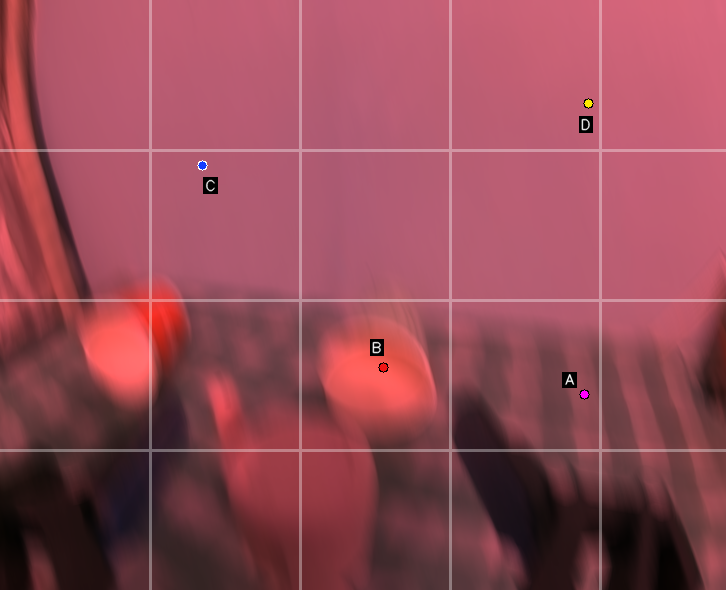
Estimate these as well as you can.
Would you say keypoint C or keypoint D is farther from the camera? keypoint C
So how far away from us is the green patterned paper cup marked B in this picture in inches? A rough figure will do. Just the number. 13
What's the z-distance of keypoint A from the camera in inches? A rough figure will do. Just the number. 13
